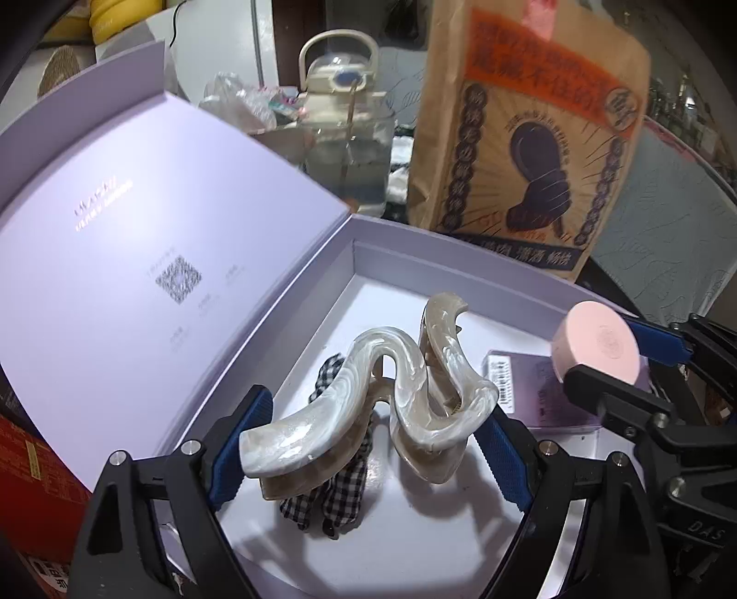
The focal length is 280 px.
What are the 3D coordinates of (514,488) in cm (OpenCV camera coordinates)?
(4.4, 5.3, 6.4)

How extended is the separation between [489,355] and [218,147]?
225 mm

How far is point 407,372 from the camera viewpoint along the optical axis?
0.100 m

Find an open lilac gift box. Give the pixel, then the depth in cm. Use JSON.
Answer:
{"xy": [461, 249], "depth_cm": 16.8}

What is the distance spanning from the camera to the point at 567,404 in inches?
5.35

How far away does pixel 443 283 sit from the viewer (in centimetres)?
19.3

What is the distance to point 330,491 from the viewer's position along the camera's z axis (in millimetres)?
115

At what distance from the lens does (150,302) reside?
0.103 m

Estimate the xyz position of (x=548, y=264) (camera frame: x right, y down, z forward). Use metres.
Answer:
(0.148, -0.039, 0.195)

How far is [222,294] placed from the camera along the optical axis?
4.84 inches

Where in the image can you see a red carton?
[32, 484]

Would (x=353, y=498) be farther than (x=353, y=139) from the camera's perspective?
No

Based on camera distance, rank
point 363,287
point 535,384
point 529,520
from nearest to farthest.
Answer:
point 529,520 < point 535,384 < point 363,287

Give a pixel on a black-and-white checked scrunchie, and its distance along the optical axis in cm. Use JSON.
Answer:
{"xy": [341, 489], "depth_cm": 11.5}

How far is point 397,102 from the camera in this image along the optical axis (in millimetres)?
530

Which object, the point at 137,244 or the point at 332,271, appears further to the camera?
the point at 332,271

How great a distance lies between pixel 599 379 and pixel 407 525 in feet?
0.379

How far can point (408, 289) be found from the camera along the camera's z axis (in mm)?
210

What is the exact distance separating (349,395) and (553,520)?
7.2cm

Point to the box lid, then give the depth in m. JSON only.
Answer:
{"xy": [138, 258], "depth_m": 0.105}
